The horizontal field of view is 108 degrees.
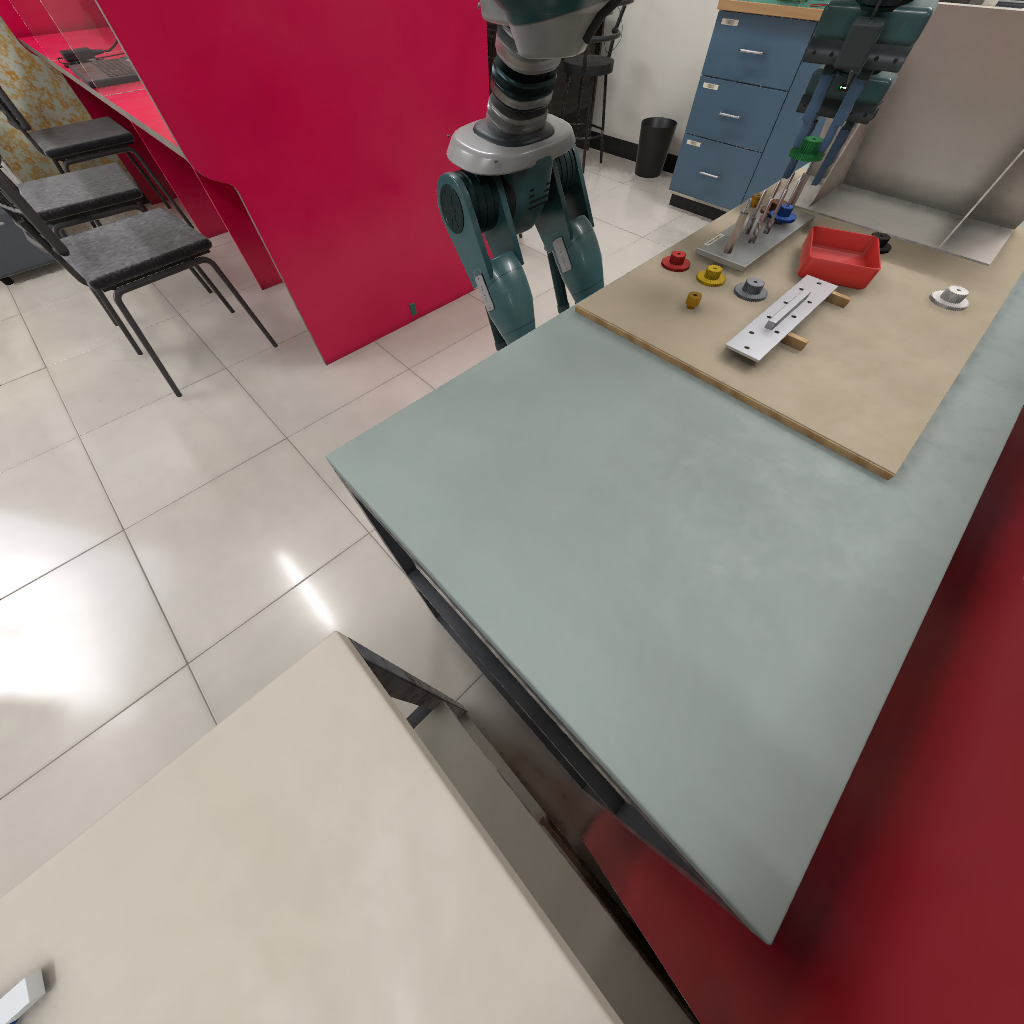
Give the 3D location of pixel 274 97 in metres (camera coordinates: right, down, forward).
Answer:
(-0.707, -1.234, 1.105)

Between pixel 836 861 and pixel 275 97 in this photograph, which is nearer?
pixel 836 861

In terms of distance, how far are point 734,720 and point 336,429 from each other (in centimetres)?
158.9

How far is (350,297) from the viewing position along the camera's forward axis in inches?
63.41

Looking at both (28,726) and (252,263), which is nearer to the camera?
(28,726)

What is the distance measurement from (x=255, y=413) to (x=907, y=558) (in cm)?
196.4

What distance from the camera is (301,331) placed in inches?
73.40

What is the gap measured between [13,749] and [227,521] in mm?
728

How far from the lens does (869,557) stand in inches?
15.65

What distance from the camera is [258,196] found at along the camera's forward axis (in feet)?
3.979

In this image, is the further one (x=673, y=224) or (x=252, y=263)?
(x=673, y=224)

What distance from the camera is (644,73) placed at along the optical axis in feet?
8.718

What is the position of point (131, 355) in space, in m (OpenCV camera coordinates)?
(-1.820, -0.748, 1.776)

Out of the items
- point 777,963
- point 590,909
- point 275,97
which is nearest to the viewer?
point 777,963

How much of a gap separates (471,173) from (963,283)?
3.056 feet

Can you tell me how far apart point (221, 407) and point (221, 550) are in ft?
2.386

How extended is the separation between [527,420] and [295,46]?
1.494 metres

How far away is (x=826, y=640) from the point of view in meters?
0.354

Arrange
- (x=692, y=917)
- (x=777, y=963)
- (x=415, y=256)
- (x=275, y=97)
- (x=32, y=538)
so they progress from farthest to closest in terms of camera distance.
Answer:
1. (x=415, y=256)
2. (x=32, y=538)
3. (x=275, y=97)
4. (x=692, y=917)
5. (x=777, y=963)

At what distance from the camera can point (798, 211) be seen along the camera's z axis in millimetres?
772

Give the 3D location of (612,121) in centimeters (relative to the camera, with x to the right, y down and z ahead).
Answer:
(80.4, -312.5, 297.2)

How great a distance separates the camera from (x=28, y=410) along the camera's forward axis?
1590 millimetres

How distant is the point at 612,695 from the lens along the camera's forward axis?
1.085 feet
